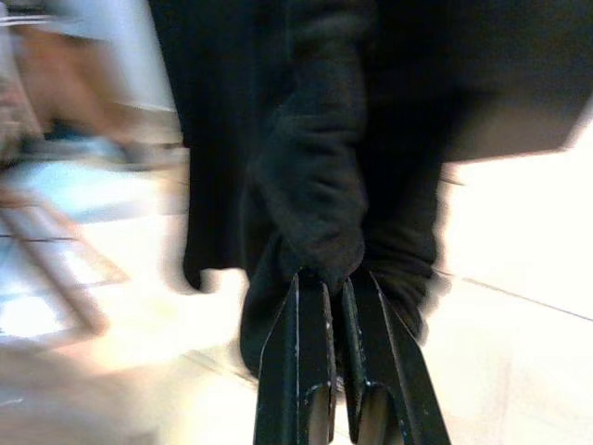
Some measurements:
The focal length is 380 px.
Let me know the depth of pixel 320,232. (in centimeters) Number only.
9.0
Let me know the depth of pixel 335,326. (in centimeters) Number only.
8.2
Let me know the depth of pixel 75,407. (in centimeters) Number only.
79.7
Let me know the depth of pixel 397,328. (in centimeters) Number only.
7.6
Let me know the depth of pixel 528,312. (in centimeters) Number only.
85.3
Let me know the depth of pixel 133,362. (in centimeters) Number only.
85.5
